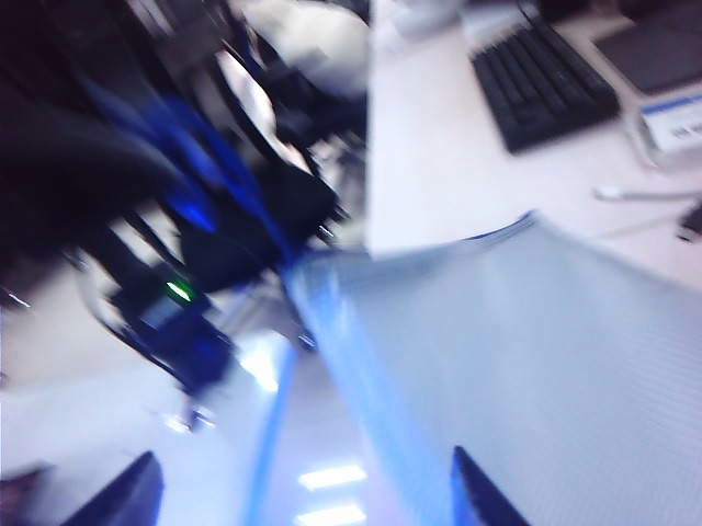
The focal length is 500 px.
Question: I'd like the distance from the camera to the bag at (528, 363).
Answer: 15.7 inches

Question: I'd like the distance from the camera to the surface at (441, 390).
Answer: 16.3 inches

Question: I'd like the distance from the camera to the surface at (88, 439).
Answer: 21.8 inches

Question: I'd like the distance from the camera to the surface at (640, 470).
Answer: 12.2 inches

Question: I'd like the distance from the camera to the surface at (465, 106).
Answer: 31.4 inches

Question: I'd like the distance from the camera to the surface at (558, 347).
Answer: 15.8 inches

